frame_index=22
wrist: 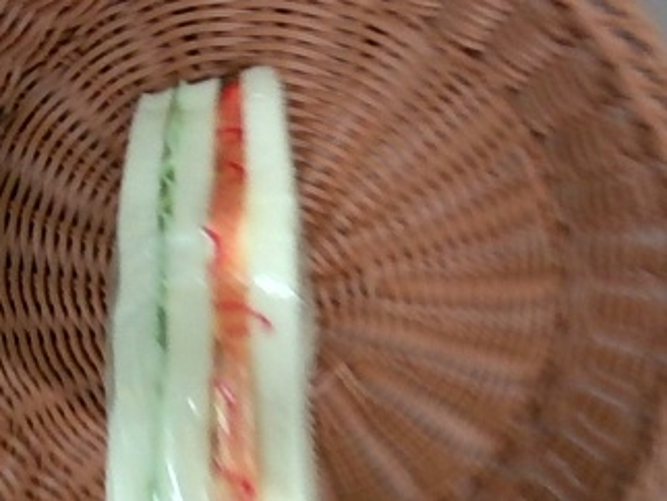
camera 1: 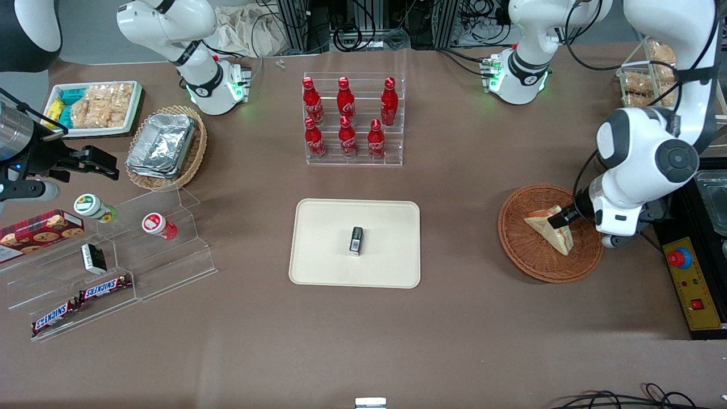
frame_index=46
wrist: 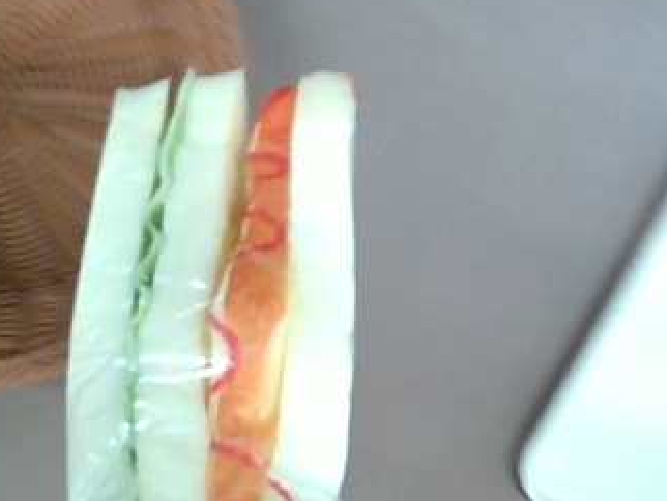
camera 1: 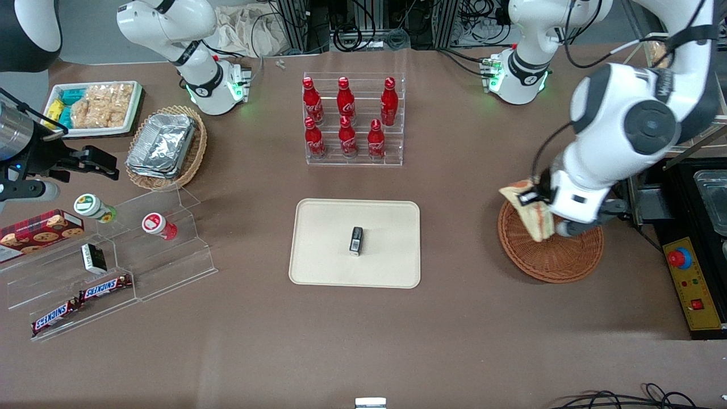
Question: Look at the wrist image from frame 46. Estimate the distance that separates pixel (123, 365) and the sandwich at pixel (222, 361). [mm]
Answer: That's roughly 16mm.

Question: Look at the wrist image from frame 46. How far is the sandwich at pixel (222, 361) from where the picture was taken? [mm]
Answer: Roughly 123mm from the viewpoint.

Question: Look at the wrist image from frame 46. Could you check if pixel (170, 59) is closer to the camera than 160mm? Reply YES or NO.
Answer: NO.

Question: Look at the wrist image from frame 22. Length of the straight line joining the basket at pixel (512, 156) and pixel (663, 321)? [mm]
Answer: Looks like 73mm.

